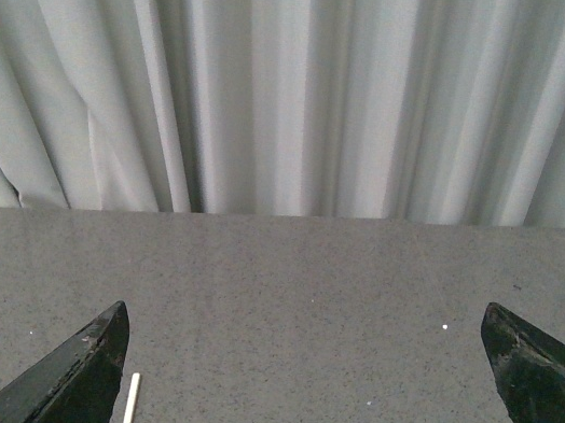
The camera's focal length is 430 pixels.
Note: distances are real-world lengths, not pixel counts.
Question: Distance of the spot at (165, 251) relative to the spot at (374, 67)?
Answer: 39.0 centimeters

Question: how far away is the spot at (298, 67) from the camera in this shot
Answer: 59.1 centimeters

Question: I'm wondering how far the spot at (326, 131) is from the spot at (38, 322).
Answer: 47.1 centimeters

